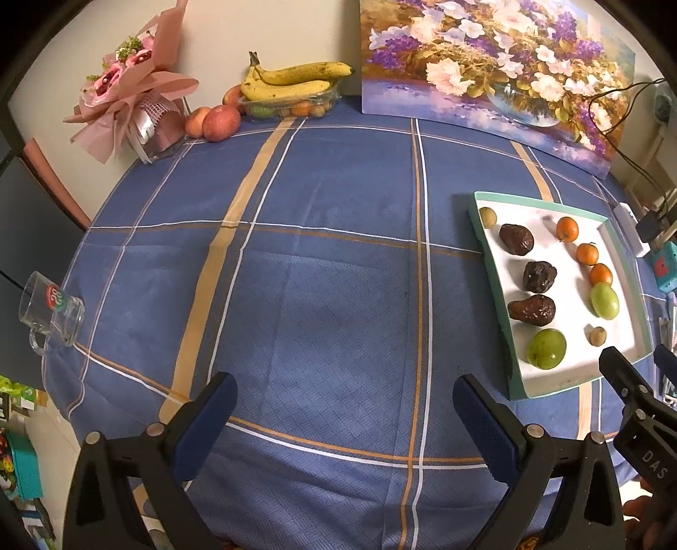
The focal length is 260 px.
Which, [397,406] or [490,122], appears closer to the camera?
[397,406]

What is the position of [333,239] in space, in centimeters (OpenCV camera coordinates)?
(-0.9, -6.2, 27.2)

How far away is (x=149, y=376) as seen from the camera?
21.6cm

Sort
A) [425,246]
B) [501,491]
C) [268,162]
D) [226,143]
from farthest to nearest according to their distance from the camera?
[226,143], [268,162], [425,246], [501,491]

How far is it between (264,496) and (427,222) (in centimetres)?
32.1

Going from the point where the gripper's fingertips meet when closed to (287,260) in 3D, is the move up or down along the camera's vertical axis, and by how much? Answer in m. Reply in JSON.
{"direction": "up", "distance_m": 0.073}

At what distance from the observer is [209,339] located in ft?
0.763

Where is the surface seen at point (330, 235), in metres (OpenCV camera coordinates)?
(-0.012, -0.066, 0.274)

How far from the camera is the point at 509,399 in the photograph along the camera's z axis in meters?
0.193

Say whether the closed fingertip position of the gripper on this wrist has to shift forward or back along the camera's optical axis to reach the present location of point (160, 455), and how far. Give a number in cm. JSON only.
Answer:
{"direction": "back", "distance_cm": 8.0}

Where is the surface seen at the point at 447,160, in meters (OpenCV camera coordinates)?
(0.154, -0.199, 0.319)

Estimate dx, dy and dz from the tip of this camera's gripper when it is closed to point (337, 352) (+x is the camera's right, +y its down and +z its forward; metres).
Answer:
(-0.004, 0.013, 0.093)

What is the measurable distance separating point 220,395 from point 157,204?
0.402 m

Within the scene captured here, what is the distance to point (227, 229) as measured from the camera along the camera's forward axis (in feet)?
0.944

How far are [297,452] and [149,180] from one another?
1.722 feet

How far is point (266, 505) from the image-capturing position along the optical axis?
0.162m

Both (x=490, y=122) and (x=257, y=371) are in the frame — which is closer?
(x=257, y=371)

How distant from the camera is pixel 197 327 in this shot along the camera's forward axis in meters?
0.239

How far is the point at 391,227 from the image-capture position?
0.903ft

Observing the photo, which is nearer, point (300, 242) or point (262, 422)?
point (262, 422)

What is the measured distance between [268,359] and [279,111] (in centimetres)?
44.1

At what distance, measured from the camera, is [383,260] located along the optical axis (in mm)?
258

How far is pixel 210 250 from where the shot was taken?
277mm

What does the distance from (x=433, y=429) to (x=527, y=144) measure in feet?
1.735

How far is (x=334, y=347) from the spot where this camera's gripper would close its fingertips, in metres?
0.095

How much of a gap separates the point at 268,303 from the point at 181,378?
12.1 cm

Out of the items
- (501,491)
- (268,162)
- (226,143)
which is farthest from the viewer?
(226,143)
